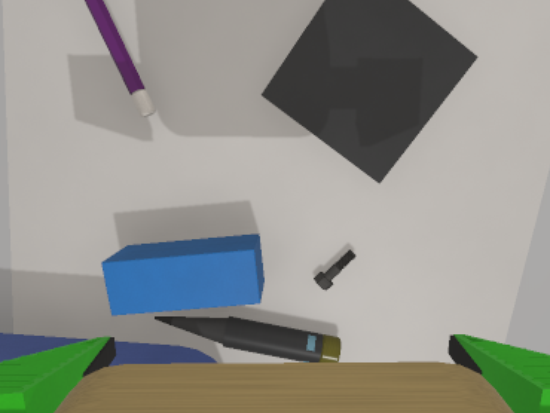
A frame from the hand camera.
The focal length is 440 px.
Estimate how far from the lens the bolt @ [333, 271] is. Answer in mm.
Roughly 246 mm.

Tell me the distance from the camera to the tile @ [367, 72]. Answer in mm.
It's roughly 233 mm from the lens.

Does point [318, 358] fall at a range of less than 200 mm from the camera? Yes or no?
no

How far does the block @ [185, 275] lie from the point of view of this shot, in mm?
About 218 mm from the camera.

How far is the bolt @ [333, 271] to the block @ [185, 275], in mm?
Approximately 83 mm.

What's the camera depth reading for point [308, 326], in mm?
About 259 mm from the camera.

